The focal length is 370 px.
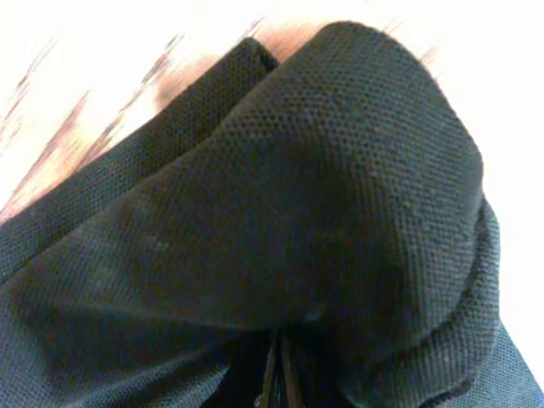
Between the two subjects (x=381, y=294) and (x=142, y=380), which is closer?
(x=381, y=294)

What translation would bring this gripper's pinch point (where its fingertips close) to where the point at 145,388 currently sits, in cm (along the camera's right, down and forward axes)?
(-3.5, 1.5, 0.4)

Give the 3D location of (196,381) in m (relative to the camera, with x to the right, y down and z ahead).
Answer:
(-0.020, 0.047, 0.097)

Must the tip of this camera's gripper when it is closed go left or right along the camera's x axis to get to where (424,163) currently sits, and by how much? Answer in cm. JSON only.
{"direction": "right", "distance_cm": 2.8}

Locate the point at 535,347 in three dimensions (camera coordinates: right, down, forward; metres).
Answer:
(0.077, 0.042, 0.105)

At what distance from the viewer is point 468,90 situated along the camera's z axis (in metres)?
0.080

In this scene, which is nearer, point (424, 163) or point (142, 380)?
point (424, 163)

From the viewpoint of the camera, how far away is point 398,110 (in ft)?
0.221

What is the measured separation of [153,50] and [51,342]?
0.073 m

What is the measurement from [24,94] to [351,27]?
68 mm

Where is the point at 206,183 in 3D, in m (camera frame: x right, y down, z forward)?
(-0.013, -0.004, 0.073)

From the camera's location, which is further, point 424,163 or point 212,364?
point 212,364

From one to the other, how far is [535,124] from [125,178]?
0.094m

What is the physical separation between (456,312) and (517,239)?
0.109ft

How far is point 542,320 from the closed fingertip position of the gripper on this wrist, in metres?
0.075

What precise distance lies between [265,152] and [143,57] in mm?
33

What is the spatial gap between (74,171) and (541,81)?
10.6 centimetres

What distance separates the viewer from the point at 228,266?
82 millimetres

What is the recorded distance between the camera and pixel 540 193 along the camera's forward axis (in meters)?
0.089

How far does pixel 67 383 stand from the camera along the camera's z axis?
0.094 meters

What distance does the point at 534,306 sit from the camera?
0.328 feet

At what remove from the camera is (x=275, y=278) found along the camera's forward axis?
83 millimetres

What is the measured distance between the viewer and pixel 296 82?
0.217ft

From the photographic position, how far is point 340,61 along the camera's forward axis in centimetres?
6.6
